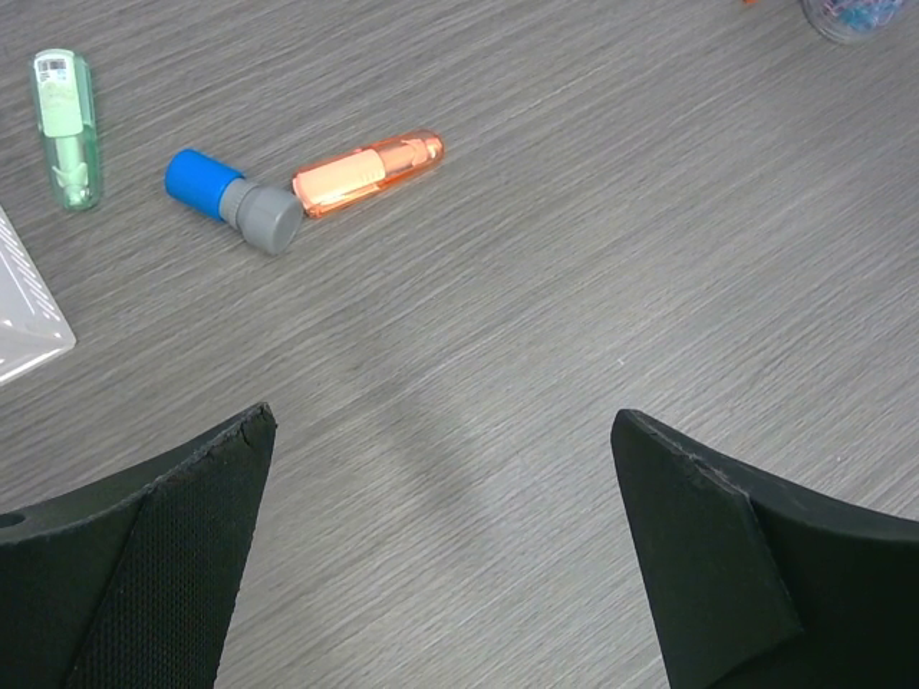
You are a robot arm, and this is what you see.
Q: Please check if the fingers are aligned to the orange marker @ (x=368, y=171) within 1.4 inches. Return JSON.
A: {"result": false}
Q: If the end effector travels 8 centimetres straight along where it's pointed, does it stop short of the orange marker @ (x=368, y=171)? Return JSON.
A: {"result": true}
